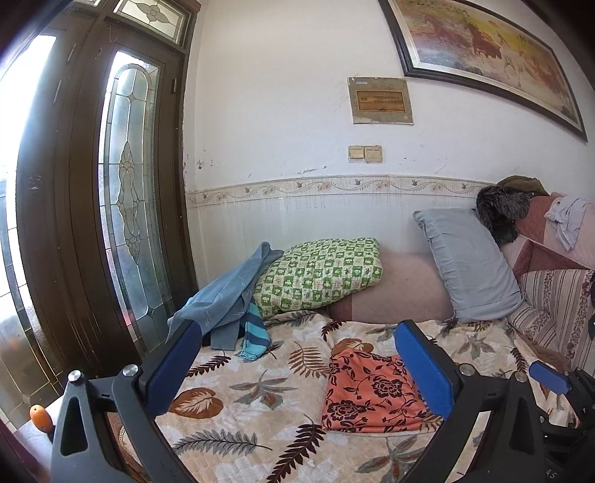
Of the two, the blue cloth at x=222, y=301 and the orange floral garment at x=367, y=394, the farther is the blue cloth.
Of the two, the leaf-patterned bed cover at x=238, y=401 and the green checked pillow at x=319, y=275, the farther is the green checked pillow.
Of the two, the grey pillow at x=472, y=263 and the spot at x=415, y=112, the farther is the spot at x=415, y=112.
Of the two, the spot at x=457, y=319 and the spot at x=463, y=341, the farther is the spot at x=457, y=319.
